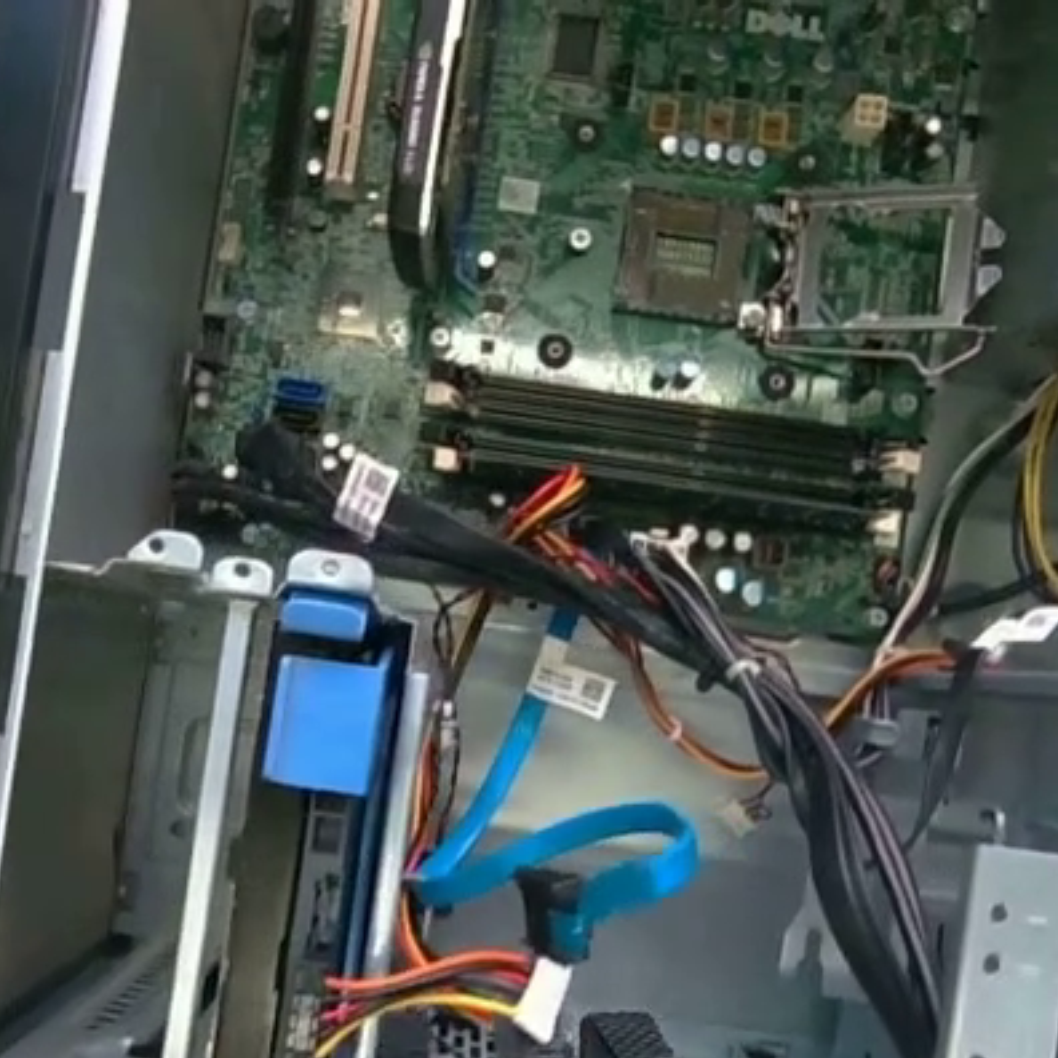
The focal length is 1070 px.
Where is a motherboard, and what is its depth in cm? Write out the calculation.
Location: (666, 247)
Edges: (222, 207), (974, 333)
Size in the image = √((974 - 222)² + (333 - 207)²) = 762 px
Real size ≈ 24.7 cm
Distance = focal length · real size / size in the image = 1070 · 24.7 / 762 = 34.7 cm
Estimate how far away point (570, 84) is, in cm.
35.7
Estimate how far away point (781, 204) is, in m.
0.352
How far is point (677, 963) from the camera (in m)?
0.368
